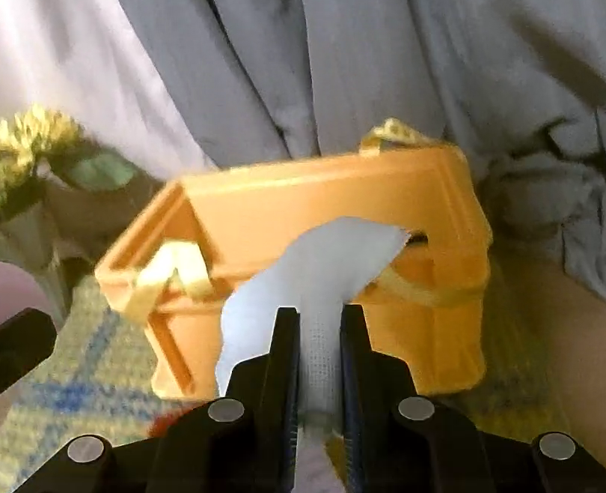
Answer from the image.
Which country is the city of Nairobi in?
Kenya
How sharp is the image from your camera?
The image is rather soft and blurry, without much fine detail.
Can you tell how far the spot at (512, 279) is from the camera in cm? Just the number.
45.9
Between the spot near (310, 273) and the spot at (37, 210), which is at greater depth?
spot at (37, 210)
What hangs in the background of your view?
Grey and pale draped fabric, like curtains, hangs in the background.
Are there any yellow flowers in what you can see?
Yes, there are yellow flowers at the left side.
